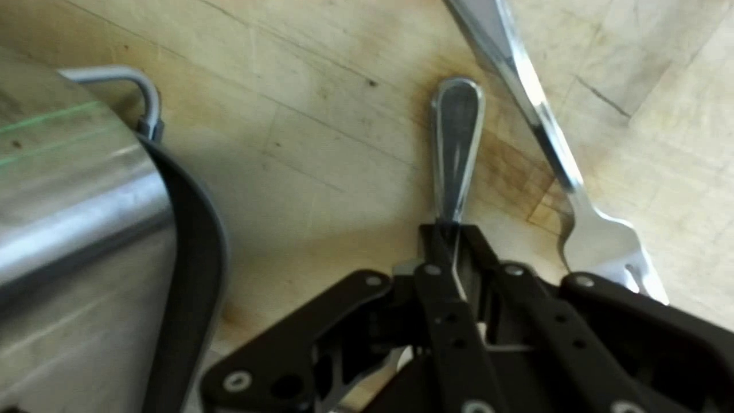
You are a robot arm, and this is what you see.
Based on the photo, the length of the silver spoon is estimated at 5.4 centimetres.
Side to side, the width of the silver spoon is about 1.6 centimetres.
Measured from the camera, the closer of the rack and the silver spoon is the rack.
